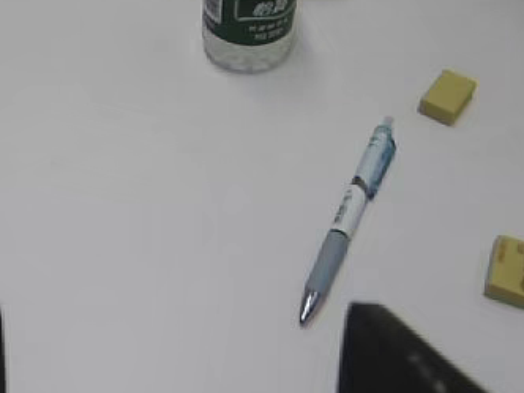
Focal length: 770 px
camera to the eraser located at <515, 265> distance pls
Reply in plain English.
Somewhere near 388 mm.

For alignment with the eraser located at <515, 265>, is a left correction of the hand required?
no

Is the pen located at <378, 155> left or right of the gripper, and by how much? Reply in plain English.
125 mm to the right to line up with the pen.

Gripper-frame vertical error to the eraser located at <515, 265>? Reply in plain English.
For the arm to point straight at the eraser located at <515, 265>, its up/down shift in the gripper's own frame is 120 mm down.

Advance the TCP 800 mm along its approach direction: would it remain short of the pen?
no

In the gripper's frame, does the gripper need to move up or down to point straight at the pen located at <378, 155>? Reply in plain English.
In the tool frame, pointing straight at the pen located at <378, 155> requires the gripper to move down.

